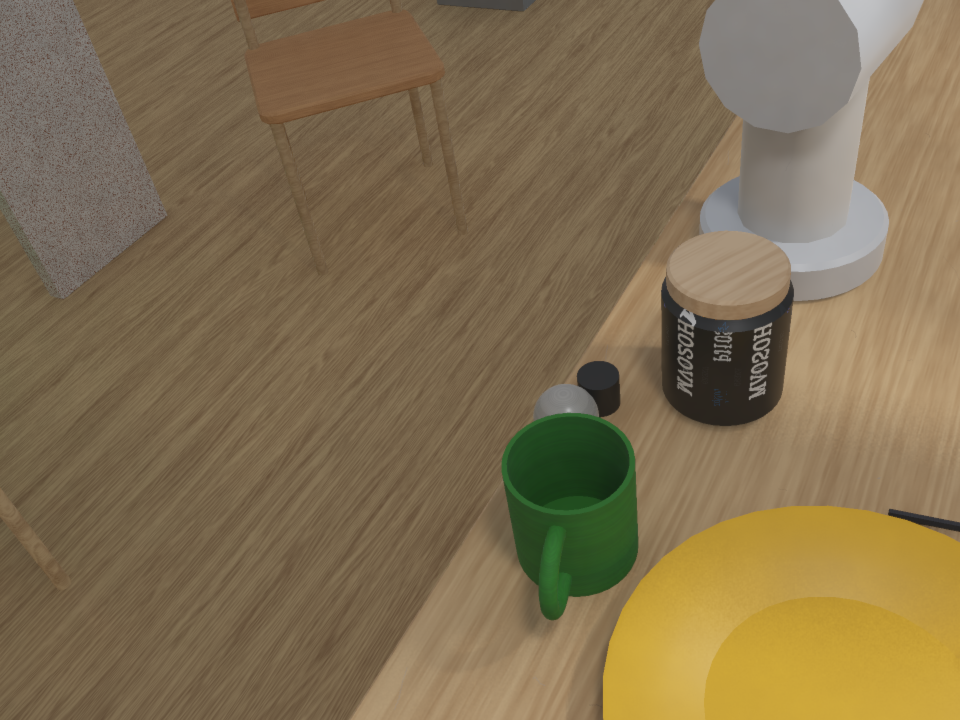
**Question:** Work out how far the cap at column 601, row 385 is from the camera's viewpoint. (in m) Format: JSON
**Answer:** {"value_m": 0.61}

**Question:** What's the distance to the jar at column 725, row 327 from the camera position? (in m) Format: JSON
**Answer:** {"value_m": 0.54}

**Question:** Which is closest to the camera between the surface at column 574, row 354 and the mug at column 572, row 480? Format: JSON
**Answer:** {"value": "mug at column 572, row 480"}

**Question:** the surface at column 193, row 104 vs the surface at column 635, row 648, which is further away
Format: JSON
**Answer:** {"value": "surface at column 193, row 104"}

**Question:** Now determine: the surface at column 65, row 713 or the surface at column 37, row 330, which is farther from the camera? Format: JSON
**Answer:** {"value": "surface at column 37, row 330"}

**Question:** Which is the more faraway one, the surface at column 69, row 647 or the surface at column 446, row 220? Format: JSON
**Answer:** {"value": "surface at column 446, row 220"}

